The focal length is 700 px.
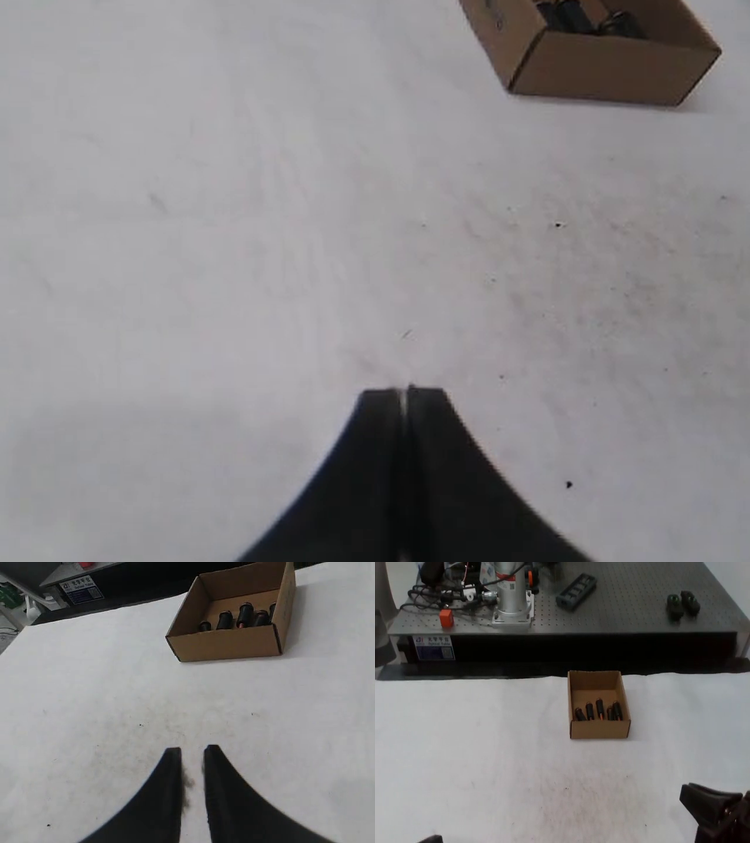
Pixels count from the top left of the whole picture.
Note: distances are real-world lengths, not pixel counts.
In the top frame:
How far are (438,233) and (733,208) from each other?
0.697ft

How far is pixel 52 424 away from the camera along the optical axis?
239 millimetres

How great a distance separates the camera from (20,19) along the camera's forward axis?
1.131 feet

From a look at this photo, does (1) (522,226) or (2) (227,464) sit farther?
(1) (522,226)

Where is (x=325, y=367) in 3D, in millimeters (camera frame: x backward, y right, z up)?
(-281, -20, -34)

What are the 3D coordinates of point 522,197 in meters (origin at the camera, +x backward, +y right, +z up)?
(-0.381, 0.080, 0.046)

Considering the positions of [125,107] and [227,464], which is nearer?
[227,464]

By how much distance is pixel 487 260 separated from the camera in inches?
13.54

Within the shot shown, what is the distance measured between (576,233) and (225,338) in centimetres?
20.1

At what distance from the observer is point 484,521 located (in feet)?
0.26

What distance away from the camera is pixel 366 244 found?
0.33m

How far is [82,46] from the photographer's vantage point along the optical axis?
347 mm

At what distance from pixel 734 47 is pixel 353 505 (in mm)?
622

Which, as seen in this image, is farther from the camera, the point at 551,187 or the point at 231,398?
the point at 551,187

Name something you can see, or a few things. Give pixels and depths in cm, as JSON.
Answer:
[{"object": "box", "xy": [610, 65], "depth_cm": 44.5}]

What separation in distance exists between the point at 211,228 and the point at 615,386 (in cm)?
19.3

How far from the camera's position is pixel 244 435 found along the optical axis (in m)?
0.26

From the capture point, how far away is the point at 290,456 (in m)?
0.26
